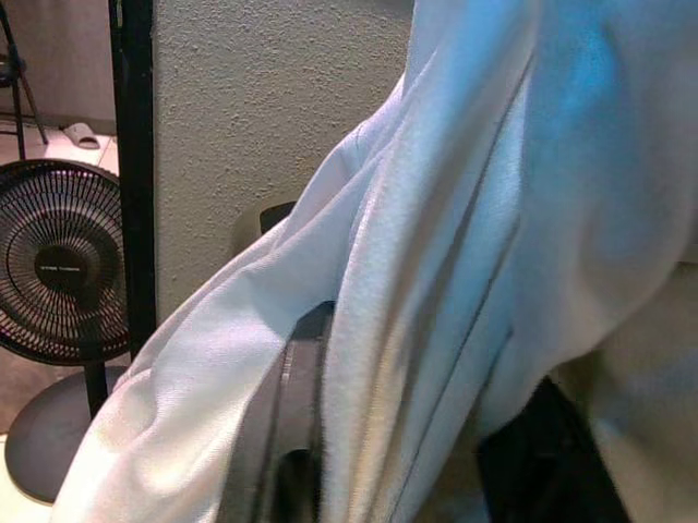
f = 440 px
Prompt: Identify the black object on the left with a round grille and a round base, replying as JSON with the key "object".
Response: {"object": "fan"}

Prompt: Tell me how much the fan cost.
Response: I can't tell what the fan cost from a photo.

Prompt: Okay, how far behind pixel x=613, y=206 does the standing fan located at x=59, y=262 sit? I need it in millimetres.
Response: 581 millimetres.

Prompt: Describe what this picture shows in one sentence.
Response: A pale, bluish-white cloth hangs in folds across the foreground, with a textured grey surface behind it and a black fan standing on the left.

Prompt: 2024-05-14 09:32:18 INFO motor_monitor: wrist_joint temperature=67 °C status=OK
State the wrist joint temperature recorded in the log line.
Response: The log line records a wrist joint temperature of 67 °C.

Prompt: What's the z-distance of pixel x=107, y=498 from the camera? I need it in millimetres.
Response: 103 millimetres.

